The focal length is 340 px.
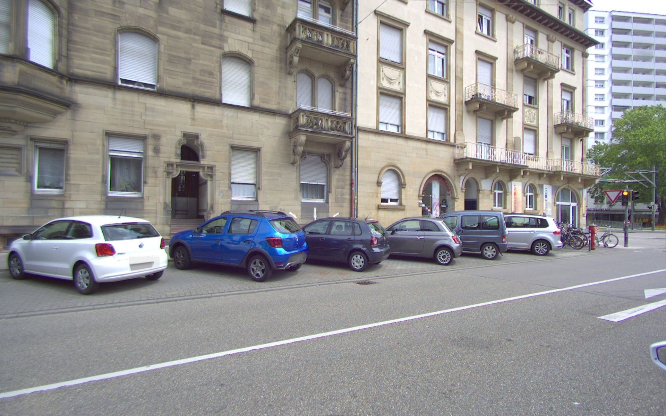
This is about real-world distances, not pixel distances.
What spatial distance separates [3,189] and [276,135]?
9.09 metres

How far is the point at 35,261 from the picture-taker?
7239mm

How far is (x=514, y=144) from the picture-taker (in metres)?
23.3

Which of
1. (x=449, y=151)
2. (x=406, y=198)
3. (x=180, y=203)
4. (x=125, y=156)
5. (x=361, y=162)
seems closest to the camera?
(x=125, y=156)

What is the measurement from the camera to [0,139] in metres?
10.3

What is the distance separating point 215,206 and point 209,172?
4.31ft

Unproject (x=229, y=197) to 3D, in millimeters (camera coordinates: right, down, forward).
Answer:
(-4303, -521, 13906)

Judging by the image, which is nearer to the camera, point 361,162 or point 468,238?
point 468,238

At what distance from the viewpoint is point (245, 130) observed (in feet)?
46.2

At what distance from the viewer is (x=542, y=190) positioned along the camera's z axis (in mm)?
25439

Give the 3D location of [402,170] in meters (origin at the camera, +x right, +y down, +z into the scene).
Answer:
(3.63, -2.11, 18.46)

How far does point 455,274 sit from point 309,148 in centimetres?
888

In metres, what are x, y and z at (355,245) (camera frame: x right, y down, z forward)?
(0.58, 0.97, 9.88)

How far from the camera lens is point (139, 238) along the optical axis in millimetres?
7179

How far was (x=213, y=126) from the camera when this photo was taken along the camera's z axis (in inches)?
530

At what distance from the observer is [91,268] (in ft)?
21.3

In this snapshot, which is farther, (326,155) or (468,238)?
(326,155)

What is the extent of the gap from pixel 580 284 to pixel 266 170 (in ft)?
37.2

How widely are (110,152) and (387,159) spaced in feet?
40.1

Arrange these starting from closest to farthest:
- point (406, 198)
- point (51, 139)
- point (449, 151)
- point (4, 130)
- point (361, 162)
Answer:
point (4, 130)
point (51, 139)
point (361, 162)
point (406, 198)
point (449, 151)

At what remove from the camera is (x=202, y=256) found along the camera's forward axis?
8896 mm

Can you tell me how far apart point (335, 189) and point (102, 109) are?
950cm

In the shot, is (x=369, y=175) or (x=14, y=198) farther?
(x=369, y=175)
